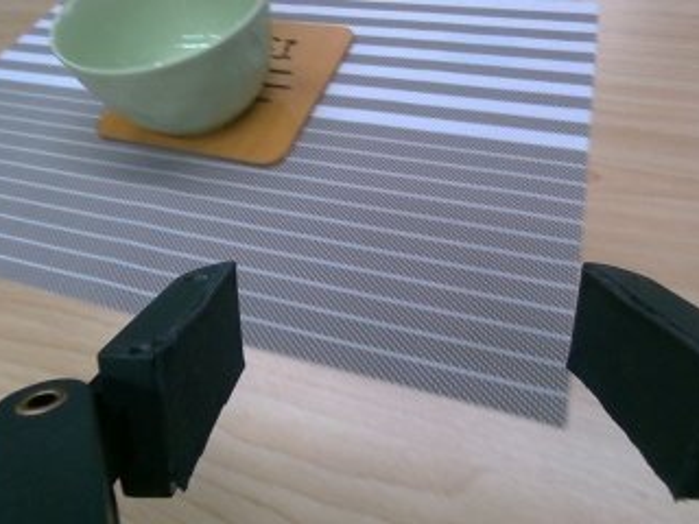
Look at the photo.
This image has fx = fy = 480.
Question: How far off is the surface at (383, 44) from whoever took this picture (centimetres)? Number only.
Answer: 33.0

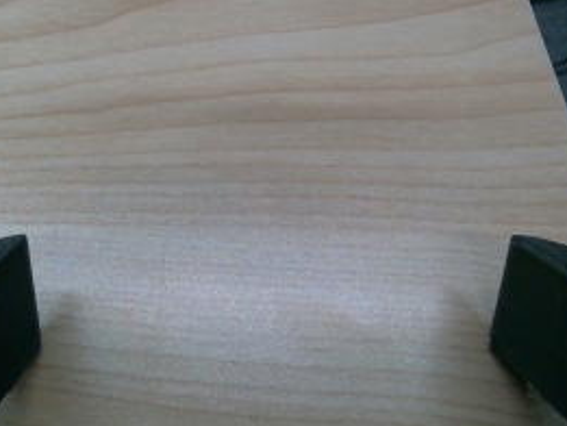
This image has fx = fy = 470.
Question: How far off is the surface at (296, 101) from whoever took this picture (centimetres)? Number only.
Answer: 12.9

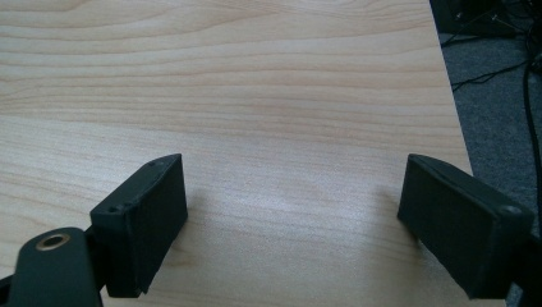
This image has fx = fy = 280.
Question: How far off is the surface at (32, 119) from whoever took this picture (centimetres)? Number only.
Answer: 12.4

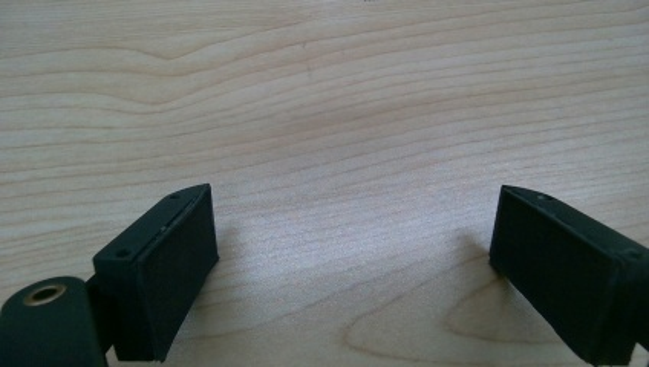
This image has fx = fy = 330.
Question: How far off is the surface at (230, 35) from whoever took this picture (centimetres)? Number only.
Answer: 15.7

